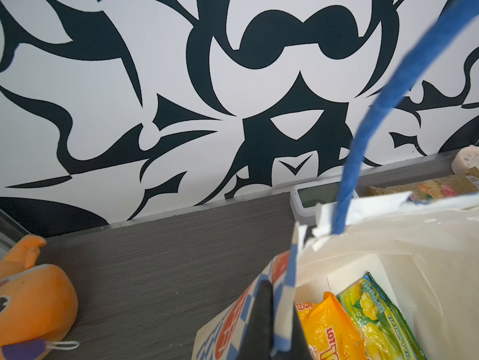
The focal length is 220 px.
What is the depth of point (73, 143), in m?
0.381
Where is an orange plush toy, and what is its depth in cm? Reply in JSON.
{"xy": [23, 310], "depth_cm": 27.5}
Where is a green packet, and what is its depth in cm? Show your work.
Location: (395, 353)
Opposite edges: (364, 342), (404, 319)
Span in the image = √((404 - 364)² + (342 - 319)²) = 46 px
Physical span ≈ 5.5 cm
Distance = focal length × physical span / span in the image = 220 × 5.5 / 46 = 26.3 cm
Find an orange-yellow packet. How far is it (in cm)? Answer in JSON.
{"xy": [332, 351], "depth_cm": 24.2}
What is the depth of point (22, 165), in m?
0.381
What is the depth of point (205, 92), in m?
0.389
